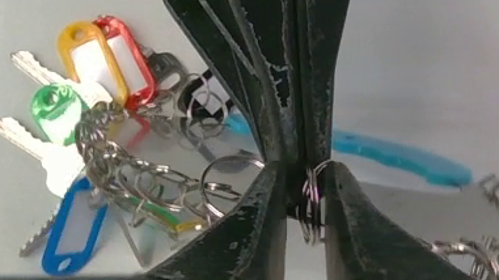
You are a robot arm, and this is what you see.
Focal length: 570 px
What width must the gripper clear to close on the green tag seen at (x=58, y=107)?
approximately 22mm

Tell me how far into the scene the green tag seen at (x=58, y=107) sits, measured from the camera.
approximately 253mm

